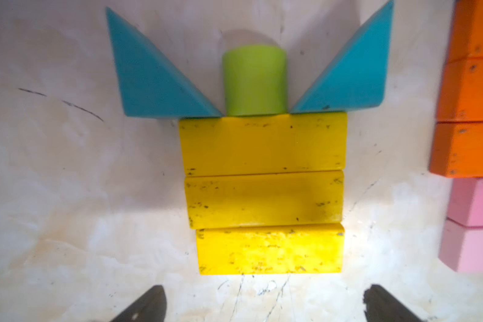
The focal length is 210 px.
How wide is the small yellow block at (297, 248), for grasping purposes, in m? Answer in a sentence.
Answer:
In reality, the small yellow block at (297, 248) is 0.030 meters wide.
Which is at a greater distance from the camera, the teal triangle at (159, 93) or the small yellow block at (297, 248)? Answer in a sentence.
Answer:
Of the teal triangle at (159, 93) and the small yellow block at (297, 248), the one farther from the camera is the small yellow block.
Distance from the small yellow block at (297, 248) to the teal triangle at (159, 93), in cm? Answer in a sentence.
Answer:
The estimated distance from the small yellow block at (297, 248) to the teal triangle at (159, 93) is 10.7 centimeters.
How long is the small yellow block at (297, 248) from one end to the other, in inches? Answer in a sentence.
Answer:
Judging from the image, the small yellow block at (297, 248) is about 3.5 inches long.
